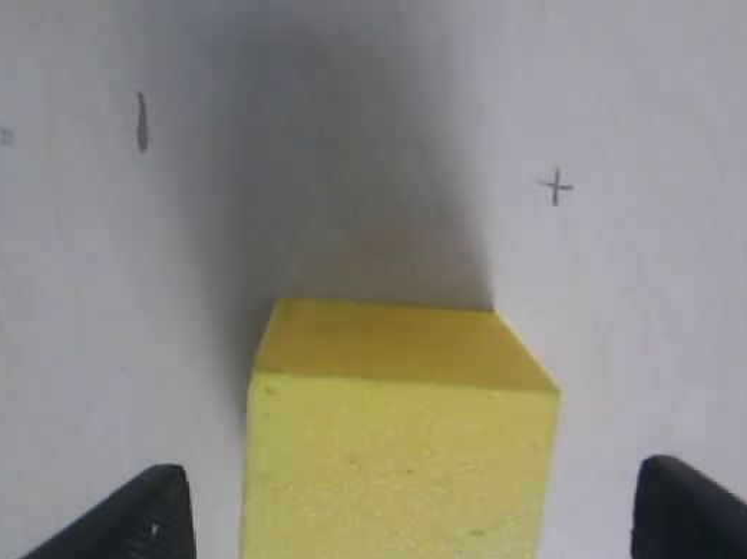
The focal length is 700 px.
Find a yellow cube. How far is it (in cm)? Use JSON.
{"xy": [402, 422], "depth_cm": 13.5}
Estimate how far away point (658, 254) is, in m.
0.197
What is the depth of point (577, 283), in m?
0.196
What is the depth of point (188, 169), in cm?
17.9
